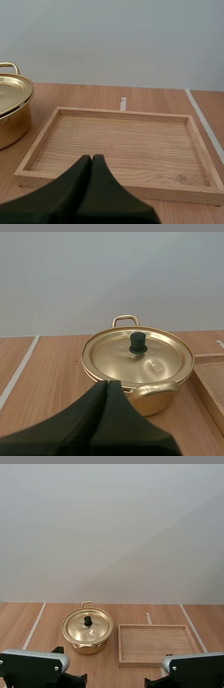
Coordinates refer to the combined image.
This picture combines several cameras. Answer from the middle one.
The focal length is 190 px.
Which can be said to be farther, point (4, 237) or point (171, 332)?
point (171, 332)

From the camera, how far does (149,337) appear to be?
33.3cm

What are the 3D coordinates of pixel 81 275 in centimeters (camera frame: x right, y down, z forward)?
(-6.5, -15.0, 41.7)

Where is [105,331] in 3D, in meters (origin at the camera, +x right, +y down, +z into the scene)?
(-0.011, -0.023, 0.343)

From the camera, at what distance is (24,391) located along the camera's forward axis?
0.324 m

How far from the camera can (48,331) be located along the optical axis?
1.594ft

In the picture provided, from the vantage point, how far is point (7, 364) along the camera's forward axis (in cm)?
38.9

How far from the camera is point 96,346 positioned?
31.1 centimetres

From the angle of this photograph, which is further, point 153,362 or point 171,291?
point 171,291

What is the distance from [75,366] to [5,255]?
261 millimetres

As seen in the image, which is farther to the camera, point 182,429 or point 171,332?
point 171,332

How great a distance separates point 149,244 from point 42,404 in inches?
14.29

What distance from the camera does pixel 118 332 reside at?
344mm

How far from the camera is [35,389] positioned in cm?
32.7

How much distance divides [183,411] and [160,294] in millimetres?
277

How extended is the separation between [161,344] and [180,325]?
21.3 cm

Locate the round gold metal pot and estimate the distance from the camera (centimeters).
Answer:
(154, 405), 24.4 centimeters

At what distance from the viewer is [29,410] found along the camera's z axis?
29.1 cm
